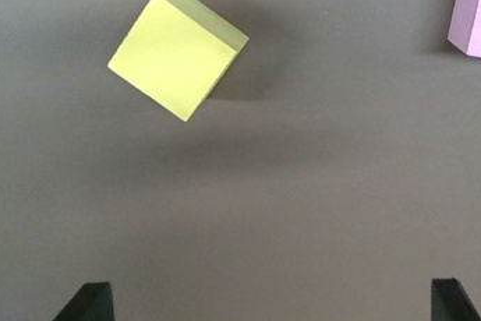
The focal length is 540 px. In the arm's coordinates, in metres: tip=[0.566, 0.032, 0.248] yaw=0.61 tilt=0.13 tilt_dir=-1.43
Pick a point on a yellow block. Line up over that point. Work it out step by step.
Yellow block: at (177, 55)
Spot straight below the gripper: (312, 90)
Gap right in the picture ~ -0.084 m
Gap up in the picture ~ 0.038 m
Picture right, in the arm's axes = (cos(yaw), sin(yaw)) = (cos(0.61), sin(0.61)) = (0.820, 0.573)
Picture up, in the arm's axes = (-sin(yaw), cos(yaw)) = (-0.573, 0.820)
Move = gap right * picture right + gap up * picture up = -0.084 * (0.820, 0.573) + 0.038 * (-0.573, 0.820) = (-0.091, -0.017) m
Target = tip + move = (0.566, 0.032) + (-0.091, -0.017) = (0.475, 0.015) m
Length of the move = sqrt((-0.091)**2 + (-0.017)**2) = 0.093 m
Already lined up (within 0.02 m)? 0.093 >= 0.02, so no
